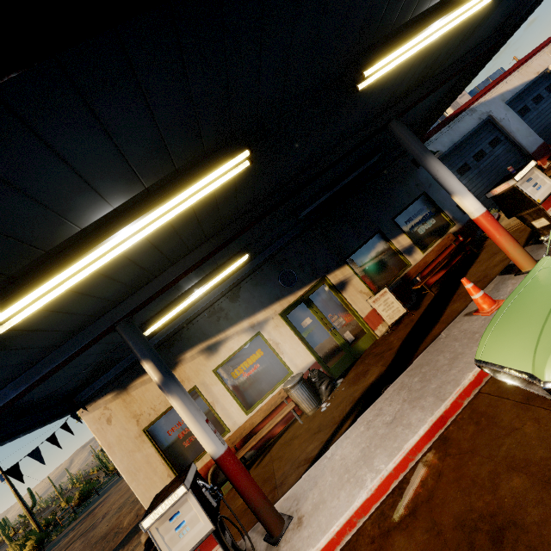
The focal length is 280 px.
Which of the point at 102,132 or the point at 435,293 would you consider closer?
the point at 102,132

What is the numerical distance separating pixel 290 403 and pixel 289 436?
790mm

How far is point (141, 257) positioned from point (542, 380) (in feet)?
14.0

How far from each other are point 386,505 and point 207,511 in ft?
7.54

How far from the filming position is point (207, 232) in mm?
4320

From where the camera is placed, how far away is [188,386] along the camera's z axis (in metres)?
7.66

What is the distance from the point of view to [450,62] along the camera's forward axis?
5793 mm

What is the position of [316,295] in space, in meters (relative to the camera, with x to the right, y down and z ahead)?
(1.28, 0.64, 8.65)

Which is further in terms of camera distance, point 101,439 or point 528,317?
point 101,439

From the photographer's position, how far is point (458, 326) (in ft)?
17.4

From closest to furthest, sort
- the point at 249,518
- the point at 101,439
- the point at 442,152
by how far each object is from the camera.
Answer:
the point at 249,518 → the point at 101,439 → the point at 442,152

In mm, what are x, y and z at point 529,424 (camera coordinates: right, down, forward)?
(2743, 1601, 2971)

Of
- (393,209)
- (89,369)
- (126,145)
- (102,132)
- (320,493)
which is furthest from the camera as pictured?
(393,209)

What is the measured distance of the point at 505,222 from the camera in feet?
30.1

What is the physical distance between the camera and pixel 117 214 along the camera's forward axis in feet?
8.29

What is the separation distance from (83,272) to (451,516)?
14.5 feet

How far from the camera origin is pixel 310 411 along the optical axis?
23.7ft

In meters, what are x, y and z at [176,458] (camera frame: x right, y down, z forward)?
(-2.62, 4.86, 7.32)

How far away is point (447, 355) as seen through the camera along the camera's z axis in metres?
4.74

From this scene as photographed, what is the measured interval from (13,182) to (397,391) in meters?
5.62

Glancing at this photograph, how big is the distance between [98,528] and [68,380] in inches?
573

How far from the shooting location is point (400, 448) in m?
3.71

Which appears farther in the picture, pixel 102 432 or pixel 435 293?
pixel 435 293
